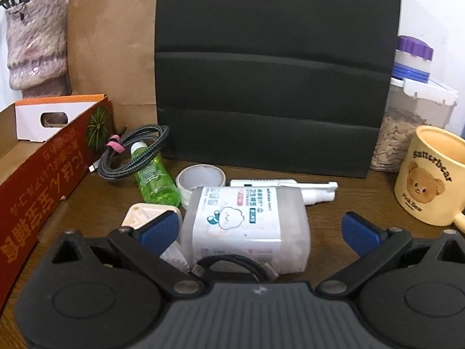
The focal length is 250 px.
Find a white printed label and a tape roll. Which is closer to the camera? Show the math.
White printed label: pixel (235, 220), depth ≈ 16.4 cm
Tape roll: pixel (195, 176), depth ≈ 24.1 cm
Comparison: 16.4 < 24.1
Closer to the camera: white printed label
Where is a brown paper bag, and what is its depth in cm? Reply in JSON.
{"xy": [111, 11], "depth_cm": 26.7}
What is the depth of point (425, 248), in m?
0.078
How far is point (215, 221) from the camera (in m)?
0.162
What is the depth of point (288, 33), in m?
0.229
